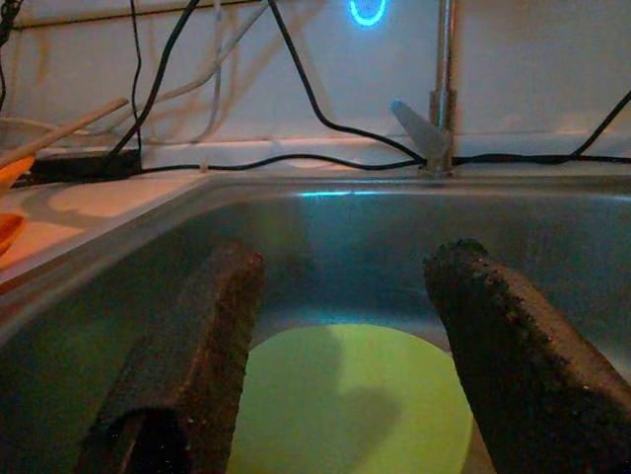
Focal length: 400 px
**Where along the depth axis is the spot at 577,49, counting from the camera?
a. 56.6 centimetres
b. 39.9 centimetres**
b

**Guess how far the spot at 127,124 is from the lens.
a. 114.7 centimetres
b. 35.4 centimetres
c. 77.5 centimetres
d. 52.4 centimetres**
d

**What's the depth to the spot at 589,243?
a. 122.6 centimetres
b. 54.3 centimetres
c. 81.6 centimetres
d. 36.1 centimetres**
d

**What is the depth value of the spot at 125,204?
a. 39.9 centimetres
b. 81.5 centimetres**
a

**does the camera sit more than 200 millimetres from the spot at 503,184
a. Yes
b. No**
a

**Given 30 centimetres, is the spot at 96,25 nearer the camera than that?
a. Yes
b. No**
b

